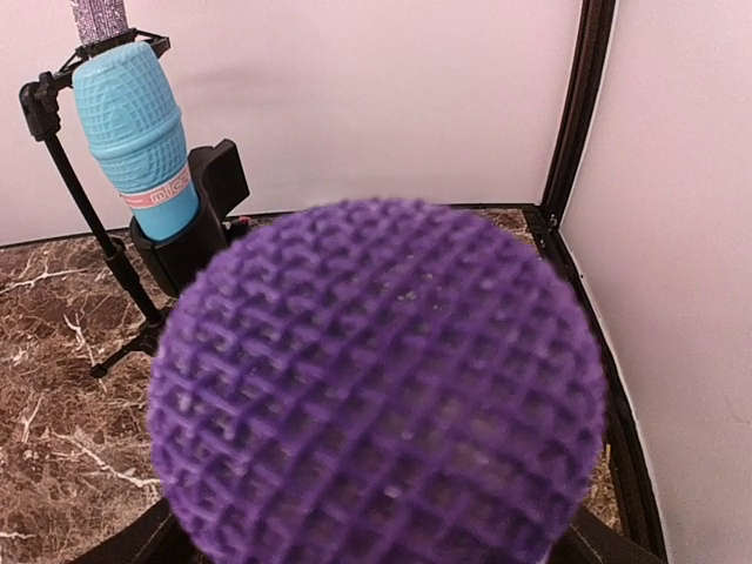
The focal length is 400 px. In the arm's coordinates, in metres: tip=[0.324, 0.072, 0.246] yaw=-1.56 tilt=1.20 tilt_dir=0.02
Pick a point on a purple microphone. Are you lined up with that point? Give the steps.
Purple microphone: at (296, 441)
Going straight down, the gripper lands at: (366, 487)
Error right in the picture ~ -0.004 m
Error up in the picture ~ -0.011 m (measured parallel to the ground, though from here the point appears above the landing spot)
Picture right, in the arm's axes = (cos(yaw), sin(yaw)) = (cos(-1.56), sin(-1.56)) = (0.011, -1.000)
Picture up, in the arm's axes = (-sin(yaw), cos(yaw)) = (1.000, 0.011)
Move = error right * picture right + error up * picture up = -0.004 * (0.011, -1.000) + (-0.011) * (1.000, 0.011) = (-0.011, 0.004) m
New position = tip + move = (0.324, 0.072) + (-0.011, 0.004) = (0.313, 0.076) m
Distance to move = sqrt((-0.011)**2 + 0.004**2) = 0.012 m
Lined up (within 0.02 m)? 0.012 < 0.02, so yes
